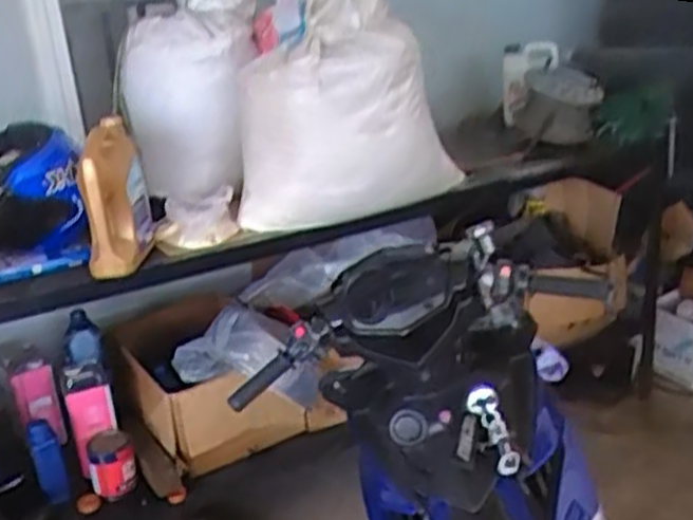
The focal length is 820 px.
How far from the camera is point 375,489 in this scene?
142.8 cm

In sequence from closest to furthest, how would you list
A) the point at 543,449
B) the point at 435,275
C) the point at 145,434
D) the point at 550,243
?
1. the point at 435,275
2. the point at 543,449
3. the point at 145,434
4. the point at 550,243

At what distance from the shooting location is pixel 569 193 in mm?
2480

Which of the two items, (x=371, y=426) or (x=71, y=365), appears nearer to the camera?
(x=371, y=426)

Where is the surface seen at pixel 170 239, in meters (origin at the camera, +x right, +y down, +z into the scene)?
(-0.399, -0.047, 1.868)

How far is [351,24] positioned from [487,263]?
2.570 ft

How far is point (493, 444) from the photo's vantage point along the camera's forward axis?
1.341 meters

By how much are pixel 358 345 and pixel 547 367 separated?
42.72 inches

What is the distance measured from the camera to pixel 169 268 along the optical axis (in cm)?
181.1

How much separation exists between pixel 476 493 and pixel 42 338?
138.2cm

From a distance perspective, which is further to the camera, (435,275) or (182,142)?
(182,142)

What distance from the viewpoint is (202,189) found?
2.051 meters

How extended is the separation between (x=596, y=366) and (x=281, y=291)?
1229mm

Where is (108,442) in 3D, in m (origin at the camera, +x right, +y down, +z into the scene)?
(-0.570, 0.437, 1.976)

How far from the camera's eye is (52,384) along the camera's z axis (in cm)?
209.4

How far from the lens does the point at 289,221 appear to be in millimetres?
1862

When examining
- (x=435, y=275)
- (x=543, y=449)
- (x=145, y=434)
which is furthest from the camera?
(x=145, y=434)

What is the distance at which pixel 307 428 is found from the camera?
6.728 ft

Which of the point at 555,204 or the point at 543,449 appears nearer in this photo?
the point at 543,449

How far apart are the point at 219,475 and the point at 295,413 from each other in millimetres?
319

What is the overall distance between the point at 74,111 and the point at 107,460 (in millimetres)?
1073

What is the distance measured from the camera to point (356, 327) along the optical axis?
4.116ft

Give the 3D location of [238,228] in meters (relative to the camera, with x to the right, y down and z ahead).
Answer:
(-0.249, -0.072, 1.890)
